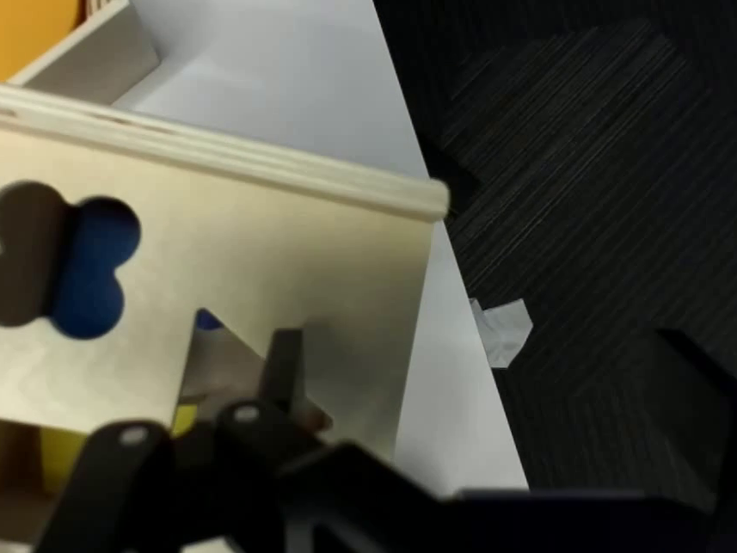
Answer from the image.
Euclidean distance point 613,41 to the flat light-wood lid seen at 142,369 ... 1205 mm
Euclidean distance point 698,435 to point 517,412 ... 996 mm
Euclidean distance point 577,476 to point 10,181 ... 1109 mm
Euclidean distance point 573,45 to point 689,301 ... 507 mm
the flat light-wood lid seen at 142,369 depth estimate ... 158 mm
